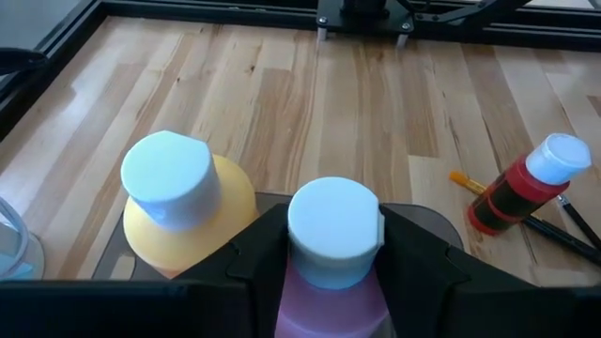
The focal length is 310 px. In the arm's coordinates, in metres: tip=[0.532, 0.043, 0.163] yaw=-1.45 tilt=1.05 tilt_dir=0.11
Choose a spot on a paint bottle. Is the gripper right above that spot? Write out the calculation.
Paint bottle: pixel (535, 178)
Going straight down, the gripper lands at: (330, 224)
Gap right in the picture ~ 0.144 m
Gap up in the picture ~ 0.068 m
Picture right, in the arm's axes = (cos(yaw), sin(yaw)) = (cos(-1.45), sin(-1.45)) = (0.121, -0.993)
Picture up, in the arm's axes = (-sin(yaw), cos(yaw)) = (0.993, 0.121)
Move = gap right * picture right + gap up * picture up = 0.144 * (0.121, -0.993) + 0.068 * (0.993, 0.121) = (0.085, -0.135) m
Goal = tip + move = (0.532, 0.043) + (0.085, -0.135) = (0.617, -0.092) m
Length of the move = sqrt(0.085**2 + (-0.135)**2) = 0.160 m
Lined up (within 0.02 m)? 0.160 >= 0.02, so no
